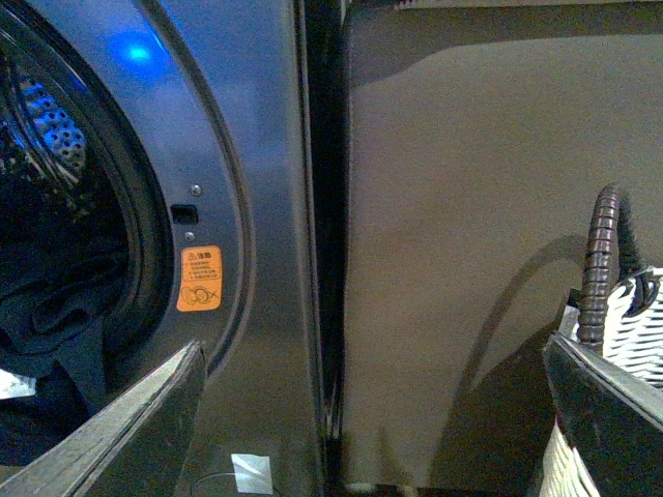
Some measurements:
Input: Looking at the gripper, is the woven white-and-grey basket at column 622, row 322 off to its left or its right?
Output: right
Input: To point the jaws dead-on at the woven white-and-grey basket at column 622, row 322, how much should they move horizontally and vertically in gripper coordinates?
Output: 7.8 inches right, then 4.7 inches down
